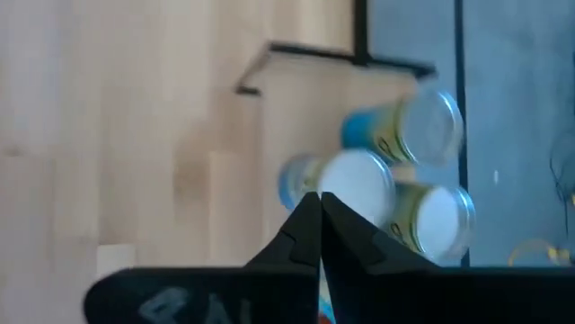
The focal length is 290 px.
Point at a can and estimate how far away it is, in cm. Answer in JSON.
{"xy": [410, 130], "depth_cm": 24.4}
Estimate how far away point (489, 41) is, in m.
1.77
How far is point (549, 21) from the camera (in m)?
1.95
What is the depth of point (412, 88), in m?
0.36
